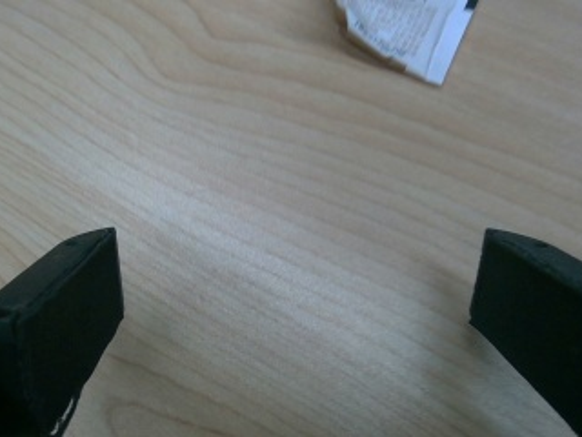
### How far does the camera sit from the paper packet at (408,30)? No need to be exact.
About 0.14 m.

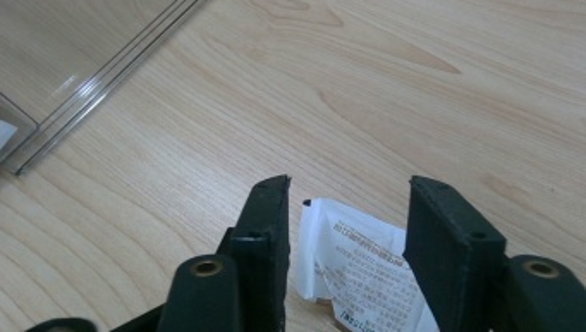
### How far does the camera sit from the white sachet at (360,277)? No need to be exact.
About 0.14 m.

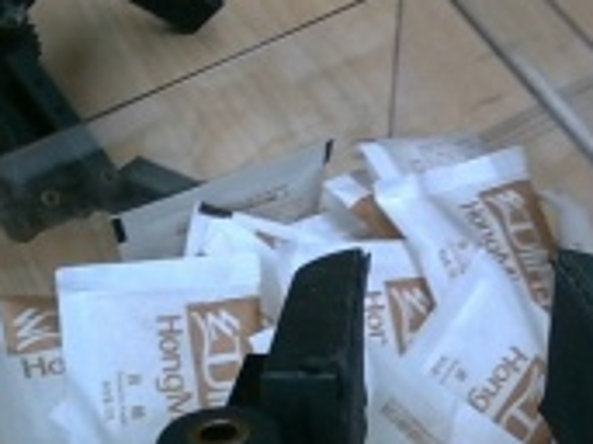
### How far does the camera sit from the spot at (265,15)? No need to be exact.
About 0.33 m.

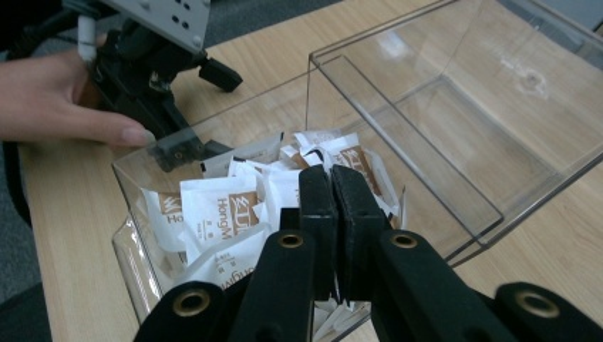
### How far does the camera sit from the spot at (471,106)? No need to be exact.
About 0.33 m.

